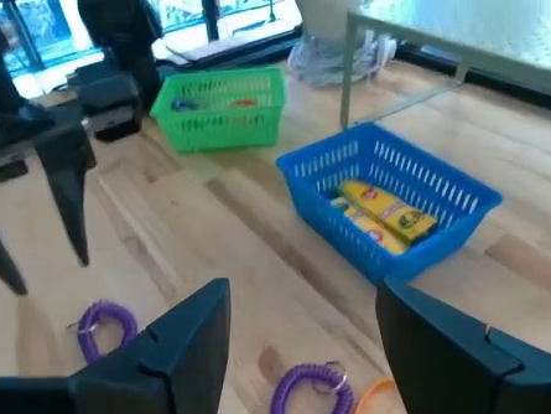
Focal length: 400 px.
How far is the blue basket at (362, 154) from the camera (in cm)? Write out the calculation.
Actual size ≈ 11.6 cm
Opposite edges: (332, 244), (418, 149)
Size in pixels = sqrt((418 - 332)^2 + (244 - 149)^2) = 128 px
Distance = focal length * actual size / size in pixels = 400 * 11.6 / 128 = 36.2 cm
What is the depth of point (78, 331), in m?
0.300
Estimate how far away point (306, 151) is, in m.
0.369
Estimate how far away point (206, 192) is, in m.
0.425
